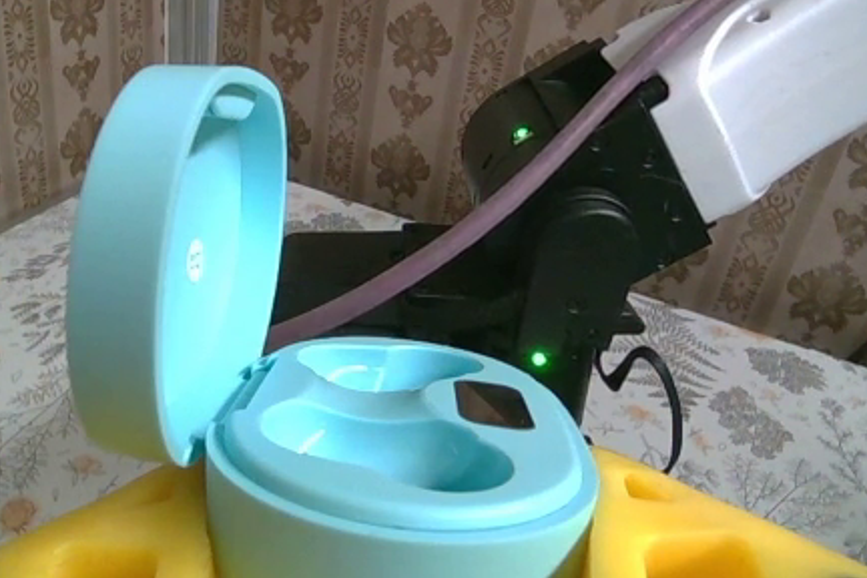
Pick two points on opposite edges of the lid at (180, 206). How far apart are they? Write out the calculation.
Actual span ≈ 3.7 cm
Edge pixels: (152, 459), (196, 66)
Span in pixels = √((196 − 152)² + (459 − 66)²) = 395 px
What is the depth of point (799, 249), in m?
0.689
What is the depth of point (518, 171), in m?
0.247
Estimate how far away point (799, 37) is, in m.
0.227
